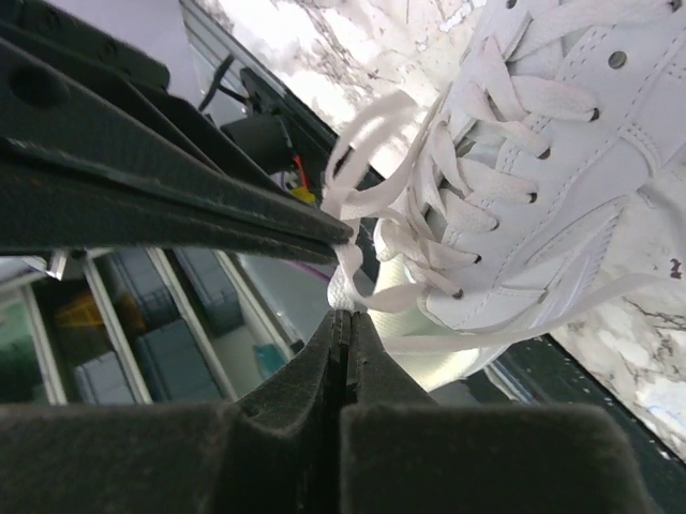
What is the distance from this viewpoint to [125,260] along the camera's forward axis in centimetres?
263.4

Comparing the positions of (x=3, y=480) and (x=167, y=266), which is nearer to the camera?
(x=3, y=480)

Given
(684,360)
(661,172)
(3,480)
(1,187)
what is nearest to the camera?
(3,480)

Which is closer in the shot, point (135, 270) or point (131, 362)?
point (131, 362)

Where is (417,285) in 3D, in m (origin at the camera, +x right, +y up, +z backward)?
(0.024, -0.009, -0.149)

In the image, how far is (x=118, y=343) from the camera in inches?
89.88

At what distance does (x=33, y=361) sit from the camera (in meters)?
2.448

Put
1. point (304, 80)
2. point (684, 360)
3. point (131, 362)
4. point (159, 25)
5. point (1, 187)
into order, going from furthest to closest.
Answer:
point (131, 362), point (159, 25), point (304, 80), point (684, 360), point (1, 187)

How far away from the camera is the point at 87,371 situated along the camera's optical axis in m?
2.214

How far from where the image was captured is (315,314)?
2.339 ft

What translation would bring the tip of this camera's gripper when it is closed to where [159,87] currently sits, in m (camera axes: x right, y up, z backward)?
(-0.064, 0.076, -0.007)

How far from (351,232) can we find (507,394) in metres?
0.259

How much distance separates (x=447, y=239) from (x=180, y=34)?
646 millimetres

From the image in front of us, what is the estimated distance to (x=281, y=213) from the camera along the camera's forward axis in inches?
4.84

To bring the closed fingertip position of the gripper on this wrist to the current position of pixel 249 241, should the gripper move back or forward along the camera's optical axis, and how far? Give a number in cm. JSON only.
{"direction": "back", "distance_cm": 2.7}

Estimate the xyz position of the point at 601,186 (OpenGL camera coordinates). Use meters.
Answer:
(0.072, 0.020, -0.125)

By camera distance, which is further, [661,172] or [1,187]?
[661,172]

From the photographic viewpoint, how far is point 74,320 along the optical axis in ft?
8.338

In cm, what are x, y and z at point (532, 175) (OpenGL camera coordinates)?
(5.1, 2.2, -12.2)

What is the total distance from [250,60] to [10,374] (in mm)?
2604

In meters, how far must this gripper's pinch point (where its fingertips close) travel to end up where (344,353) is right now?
0.046

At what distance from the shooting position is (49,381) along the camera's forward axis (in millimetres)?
2251

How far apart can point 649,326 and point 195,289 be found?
2.481 meters

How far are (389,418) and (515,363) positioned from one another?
0.313m

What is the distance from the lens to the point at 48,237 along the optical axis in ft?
0.345

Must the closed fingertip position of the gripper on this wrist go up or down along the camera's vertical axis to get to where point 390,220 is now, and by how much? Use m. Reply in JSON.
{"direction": "up", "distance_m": 0.031}

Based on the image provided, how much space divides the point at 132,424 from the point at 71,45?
0.128 metres
